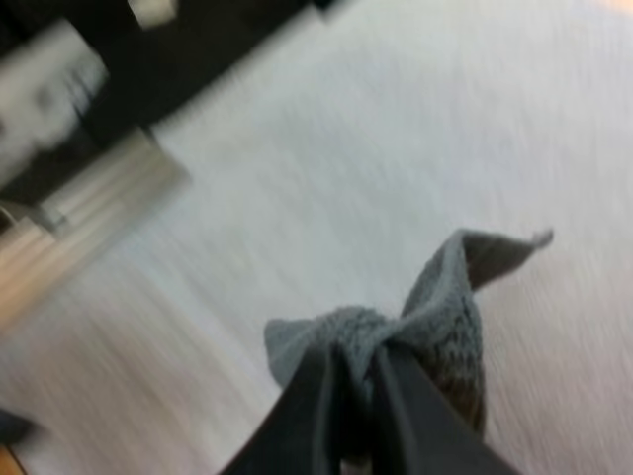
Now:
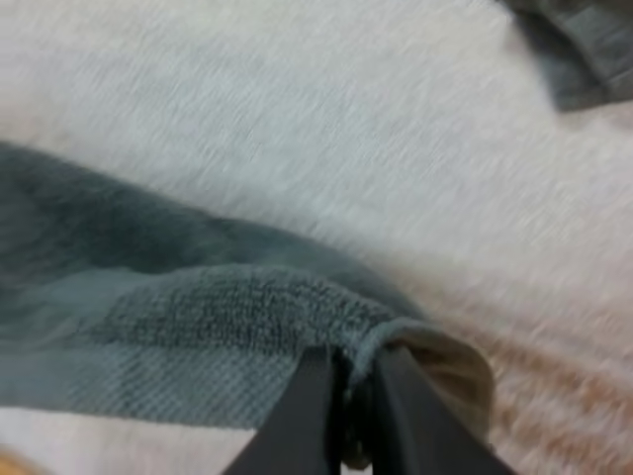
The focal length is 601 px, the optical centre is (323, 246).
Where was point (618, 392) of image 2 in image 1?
out of view
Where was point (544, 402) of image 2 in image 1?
out of view
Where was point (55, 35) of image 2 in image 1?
[282, 152]
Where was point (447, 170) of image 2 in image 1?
out of view
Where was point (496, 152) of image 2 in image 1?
out of view
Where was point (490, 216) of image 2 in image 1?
out of view
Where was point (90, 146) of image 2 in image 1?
[285, 285]
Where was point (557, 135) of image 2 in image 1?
out of view
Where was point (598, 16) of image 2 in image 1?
out of view
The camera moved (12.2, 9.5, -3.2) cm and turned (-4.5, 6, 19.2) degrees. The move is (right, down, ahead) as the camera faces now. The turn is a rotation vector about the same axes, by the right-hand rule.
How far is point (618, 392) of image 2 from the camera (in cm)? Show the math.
Same point in image 1: out of view, so can't triangulate
Depth by eye ≈ 36.7 cm
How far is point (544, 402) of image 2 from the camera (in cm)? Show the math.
Same point in image 1: out of view, so can't triangulate
Depth by eye ≈ 37.4 cm
